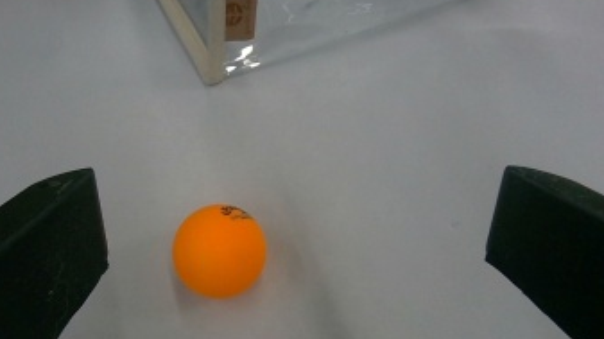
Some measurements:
[INFO] breadth of the orange ball located at (219, 243): 4 cm
